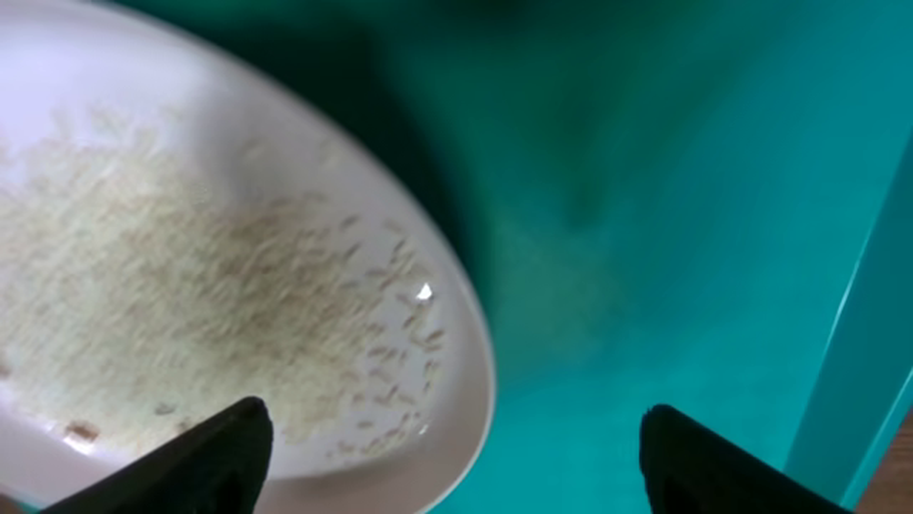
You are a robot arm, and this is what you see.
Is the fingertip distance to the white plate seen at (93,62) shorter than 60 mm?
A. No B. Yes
A.
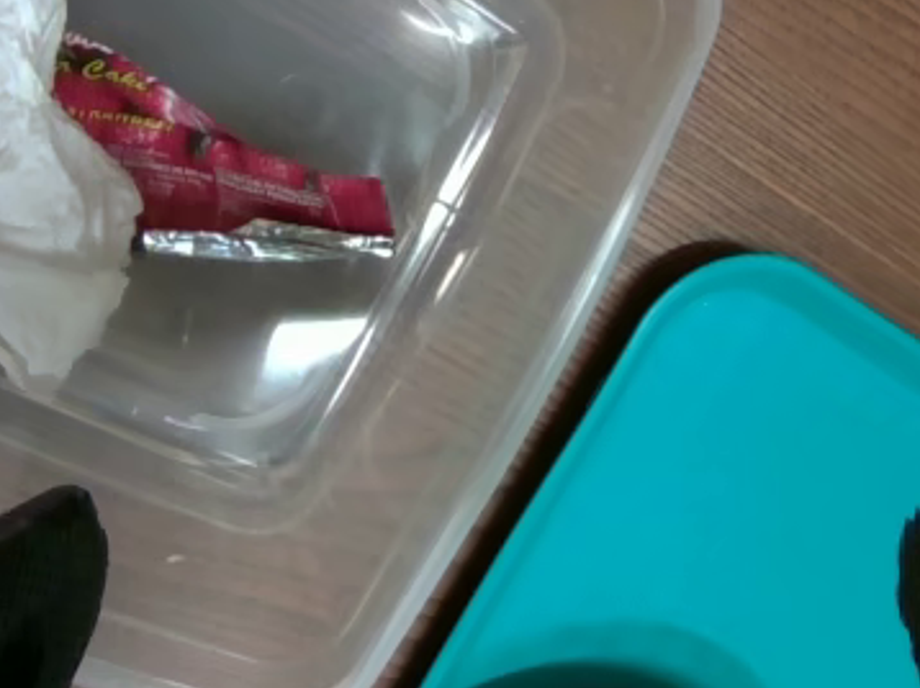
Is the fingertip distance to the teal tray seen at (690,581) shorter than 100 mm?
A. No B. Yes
A.
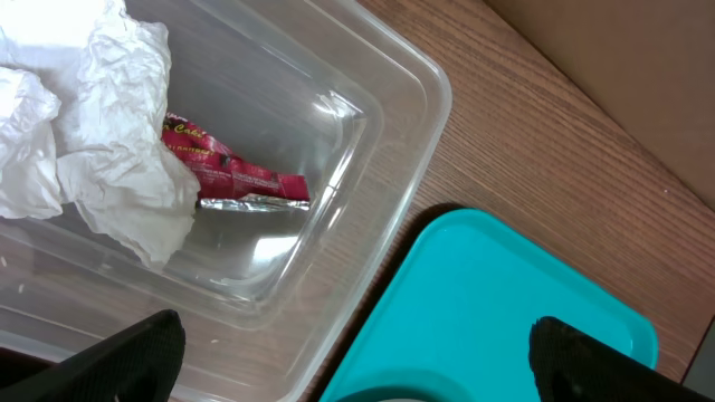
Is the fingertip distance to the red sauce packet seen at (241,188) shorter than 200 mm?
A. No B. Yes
B.
